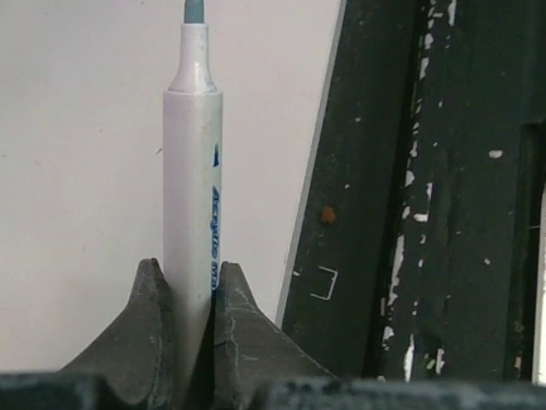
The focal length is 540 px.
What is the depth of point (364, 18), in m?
0.263
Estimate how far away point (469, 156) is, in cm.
21.3
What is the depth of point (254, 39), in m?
0.264
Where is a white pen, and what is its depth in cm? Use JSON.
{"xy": [192, 98], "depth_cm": 10.7}
